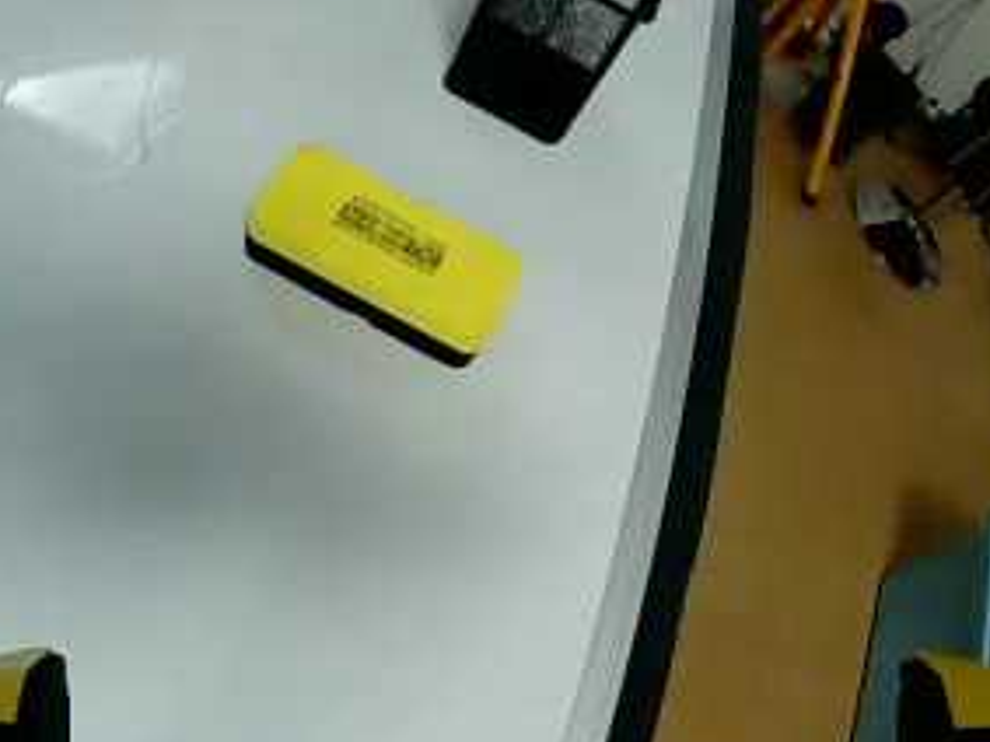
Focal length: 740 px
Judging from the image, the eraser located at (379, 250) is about 11.5 centimetres long.
